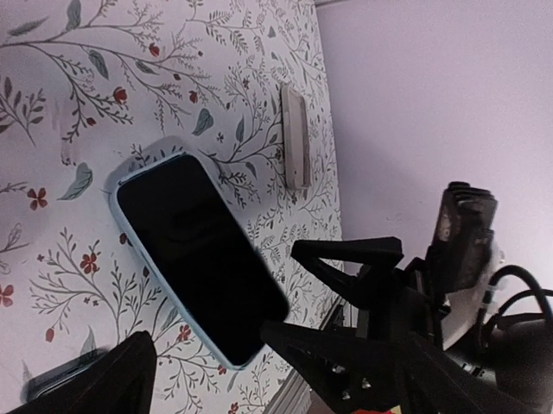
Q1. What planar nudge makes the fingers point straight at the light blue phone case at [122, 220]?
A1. left 0.096 meters and up 0.004 meters

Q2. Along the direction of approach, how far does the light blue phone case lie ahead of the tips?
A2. roughly 0.086 meters

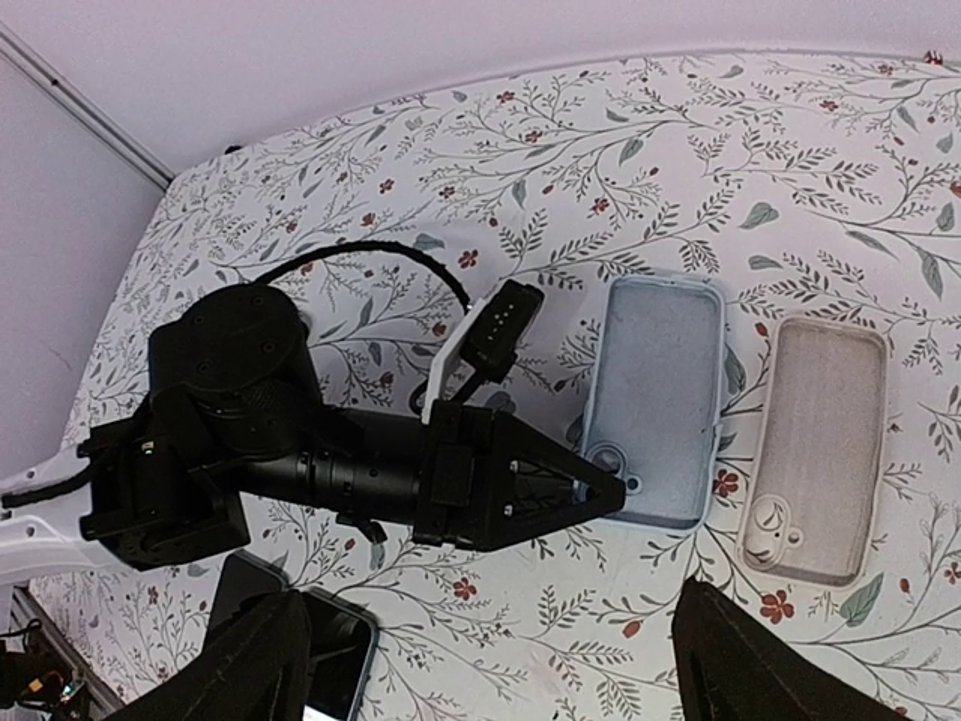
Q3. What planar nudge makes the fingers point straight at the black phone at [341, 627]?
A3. left 0.094 meters and down 0.199 meters

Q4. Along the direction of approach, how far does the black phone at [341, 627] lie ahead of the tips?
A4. roughly 0.132 meters

